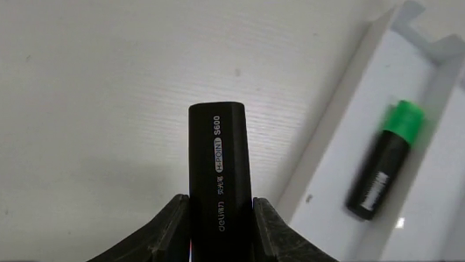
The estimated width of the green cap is 0.03m.
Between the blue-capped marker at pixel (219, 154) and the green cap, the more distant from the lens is the green cap.
